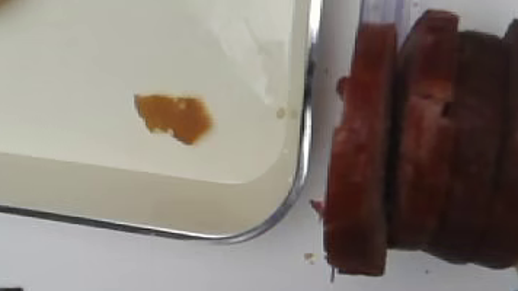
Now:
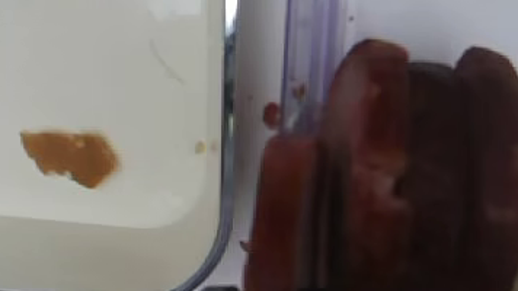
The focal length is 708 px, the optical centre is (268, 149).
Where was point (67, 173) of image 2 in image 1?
[170, 131]
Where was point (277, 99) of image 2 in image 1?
[349, 72]
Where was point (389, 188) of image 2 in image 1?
[437, 112]
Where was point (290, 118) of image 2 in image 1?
hidden
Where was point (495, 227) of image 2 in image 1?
out of view
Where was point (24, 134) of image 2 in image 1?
[137, 96]
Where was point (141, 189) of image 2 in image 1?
[229, 148]
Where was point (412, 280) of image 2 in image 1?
[455, 196]
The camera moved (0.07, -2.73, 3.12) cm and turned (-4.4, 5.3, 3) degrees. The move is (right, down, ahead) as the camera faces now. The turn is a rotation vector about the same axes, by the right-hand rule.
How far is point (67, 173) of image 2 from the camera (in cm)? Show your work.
Same point in image 1: (170, 131)
Lens distortion: small
Corrected for the turn = (170, 131) rotated by (4.4, -5.3, -3) degrees = (99, 83)
Parallax in y = 83 − 173 = -90 px
Pixels from centre = 83 − 149 = -66 px
Depth = (focal length × move down − pixels from centre × move ahead) / parallax = (708 × (-2.73) − (-66) × 3.12) / (-90) = (-1932.84 − (-205.92)) / (-90) = -1726.92 / (-90) = 19.2 cm
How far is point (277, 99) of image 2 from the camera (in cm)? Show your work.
Same point in image 1: (349, 72)
Lens distortion: small
Corrected for the turn = (349, 72) rotated by (4.4, -5.3, -3) degrees = (278, 15)
Parallax in y = 15 − 99 = -84 px
Pixels from centre = 15 − 149 = -134 px
Depth = (focal length × move down − pixels from centre × move ahead) / parallax = (708 × (-2.73) − (-134) × 3.12) / (-84) = (-1932.84 − (-418.08)) / (-84) = -1514.76 / (-84) = 18.0 cm
